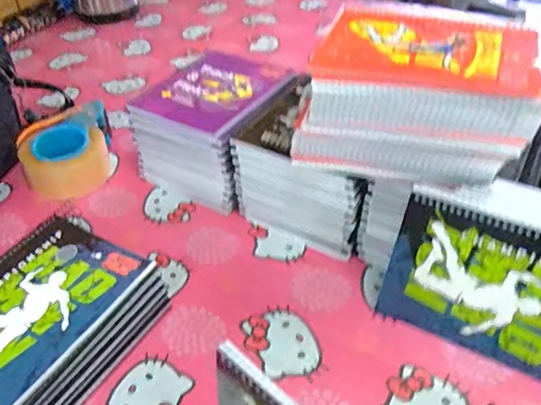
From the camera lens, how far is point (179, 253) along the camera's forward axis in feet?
1.970

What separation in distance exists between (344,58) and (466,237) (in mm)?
204

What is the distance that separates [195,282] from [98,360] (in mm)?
150

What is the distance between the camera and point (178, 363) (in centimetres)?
48.3

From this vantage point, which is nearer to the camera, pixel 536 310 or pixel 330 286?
pixel 536 310

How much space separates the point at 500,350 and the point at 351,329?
14.2 cm

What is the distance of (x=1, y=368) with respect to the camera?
398mm

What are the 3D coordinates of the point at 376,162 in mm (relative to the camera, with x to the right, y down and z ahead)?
(107, -40, 514)

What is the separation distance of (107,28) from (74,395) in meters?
1.010

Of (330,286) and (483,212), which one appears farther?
(330,286)

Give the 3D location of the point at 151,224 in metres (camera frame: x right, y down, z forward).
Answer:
(-0.160, 0.031, 0.640)

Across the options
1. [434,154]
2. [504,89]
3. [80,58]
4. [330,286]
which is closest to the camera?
[504,89]

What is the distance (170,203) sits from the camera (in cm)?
67.3

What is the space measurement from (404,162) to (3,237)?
51.3 centimetres

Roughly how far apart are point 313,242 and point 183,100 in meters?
0.263

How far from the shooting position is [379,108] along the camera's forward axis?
1.553 feet

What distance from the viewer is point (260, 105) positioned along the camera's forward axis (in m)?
0.649

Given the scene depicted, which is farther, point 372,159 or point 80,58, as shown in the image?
point 80,58

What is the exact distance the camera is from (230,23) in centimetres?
118.2

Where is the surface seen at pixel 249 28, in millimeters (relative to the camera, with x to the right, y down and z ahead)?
(-52, -404, 1184)

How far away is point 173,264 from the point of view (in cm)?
58.0

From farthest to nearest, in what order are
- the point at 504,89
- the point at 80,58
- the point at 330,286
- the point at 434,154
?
the point at 80,58 > the point at 330,286 > the point at 434,154 > the point at 504,89

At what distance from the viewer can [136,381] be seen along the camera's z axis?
462 mm
